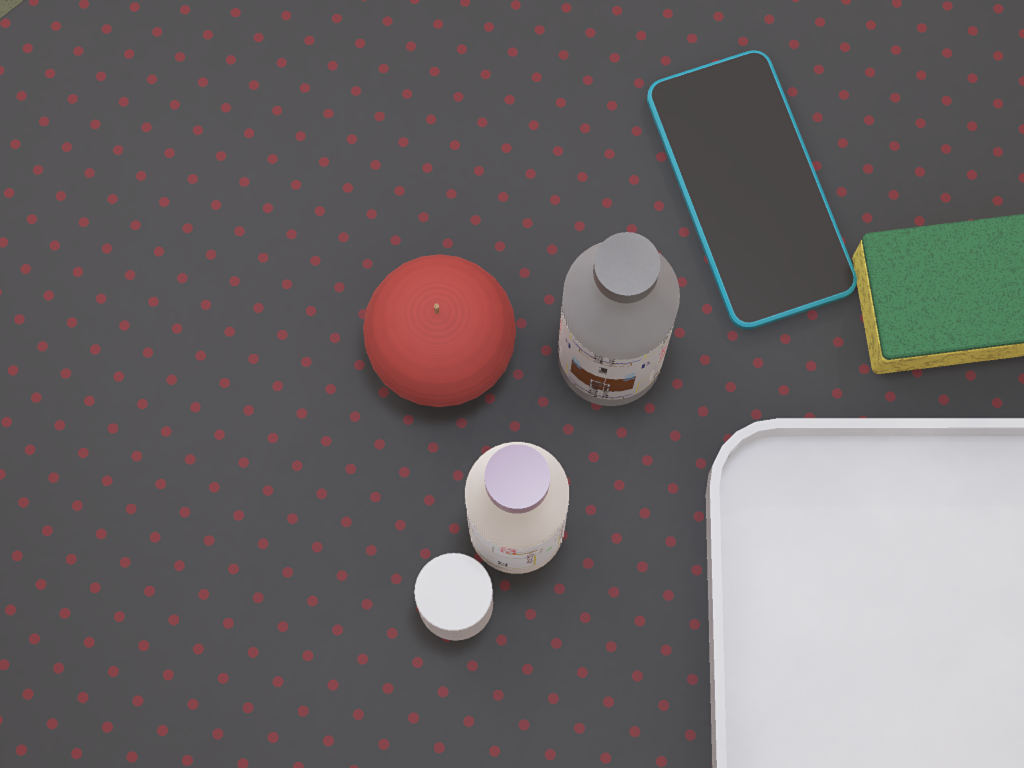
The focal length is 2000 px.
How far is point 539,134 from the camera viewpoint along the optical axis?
1.094 metres

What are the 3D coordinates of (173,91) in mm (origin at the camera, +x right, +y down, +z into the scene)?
(-186, -161, 1100)

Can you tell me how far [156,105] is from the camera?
1.098m

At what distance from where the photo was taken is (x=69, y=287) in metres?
1.073

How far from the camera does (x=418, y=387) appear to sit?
1006mm

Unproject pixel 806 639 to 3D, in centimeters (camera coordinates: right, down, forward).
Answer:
(15.1, 13.1, 102.5)

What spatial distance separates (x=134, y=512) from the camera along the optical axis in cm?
104.4

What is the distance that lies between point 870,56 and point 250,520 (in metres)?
0.423

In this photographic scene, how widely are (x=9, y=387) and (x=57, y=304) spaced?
0.051 m

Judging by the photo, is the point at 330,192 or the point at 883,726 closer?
the point at 883,726

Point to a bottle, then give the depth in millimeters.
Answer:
(616, 319), 930 millimeters

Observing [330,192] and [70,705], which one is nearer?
[70,705]

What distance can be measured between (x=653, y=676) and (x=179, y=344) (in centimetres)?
30.5

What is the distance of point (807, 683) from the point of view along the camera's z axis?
102.0 centimetres

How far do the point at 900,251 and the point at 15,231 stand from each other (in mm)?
472

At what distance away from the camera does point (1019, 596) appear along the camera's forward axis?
3.380 ft

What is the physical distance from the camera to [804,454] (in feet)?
3.439
